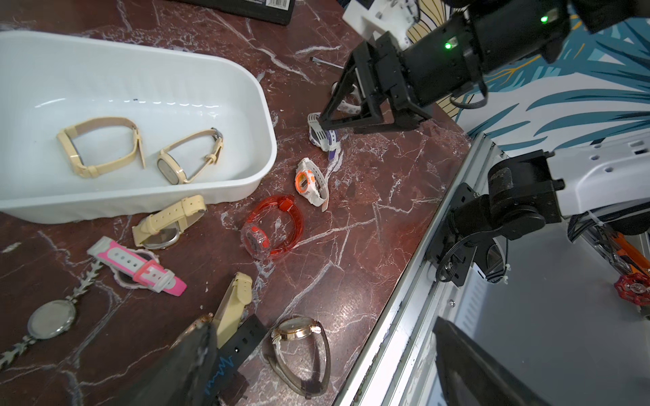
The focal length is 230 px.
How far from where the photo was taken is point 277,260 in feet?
0.891

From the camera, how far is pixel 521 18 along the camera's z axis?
16.7 cm

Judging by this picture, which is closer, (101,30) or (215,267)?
(215,267)

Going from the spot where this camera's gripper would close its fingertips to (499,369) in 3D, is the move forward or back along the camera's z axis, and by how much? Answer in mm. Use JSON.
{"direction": "back", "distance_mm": 28}

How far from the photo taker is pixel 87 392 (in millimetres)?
177

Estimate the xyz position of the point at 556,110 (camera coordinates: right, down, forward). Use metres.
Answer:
(0.493, -0.182, 0.481)

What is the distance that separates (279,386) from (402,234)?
0.247 m

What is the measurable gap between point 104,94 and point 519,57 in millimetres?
421

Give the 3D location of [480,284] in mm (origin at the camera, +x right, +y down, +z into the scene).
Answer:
(256, 126, 373)

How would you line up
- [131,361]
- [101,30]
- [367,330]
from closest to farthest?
[131,361]
[367,330]
[101,30]

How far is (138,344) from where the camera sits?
0.651 ft

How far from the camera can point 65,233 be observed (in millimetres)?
210

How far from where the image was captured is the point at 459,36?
190mm

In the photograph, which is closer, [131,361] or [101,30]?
[131,361]

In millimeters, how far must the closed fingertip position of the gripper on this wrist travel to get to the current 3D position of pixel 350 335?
201

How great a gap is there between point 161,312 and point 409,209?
354 millimetres

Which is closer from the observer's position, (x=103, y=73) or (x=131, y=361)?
(x=131, y=361)

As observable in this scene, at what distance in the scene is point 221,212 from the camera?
10.58 inches

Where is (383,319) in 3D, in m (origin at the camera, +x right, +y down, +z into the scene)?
(0.076, 0.141, 0.293)

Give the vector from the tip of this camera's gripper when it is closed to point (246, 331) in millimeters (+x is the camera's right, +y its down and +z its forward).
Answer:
(-64, 48, 89)

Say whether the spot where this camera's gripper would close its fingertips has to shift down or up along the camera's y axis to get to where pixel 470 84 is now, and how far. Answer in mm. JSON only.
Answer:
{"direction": "up", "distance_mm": 149}

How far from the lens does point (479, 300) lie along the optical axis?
0.358 metres

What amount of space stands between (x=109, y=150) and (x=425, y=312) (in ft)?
1.404

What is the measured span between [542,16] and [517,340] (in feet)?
1.328

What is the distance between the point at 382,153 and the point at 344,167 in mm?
92

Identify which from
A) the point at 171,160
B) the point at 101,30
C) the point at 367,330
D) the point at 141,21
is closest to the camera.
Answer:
the point at 171,160

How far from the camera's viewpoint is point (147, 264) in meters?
0.191
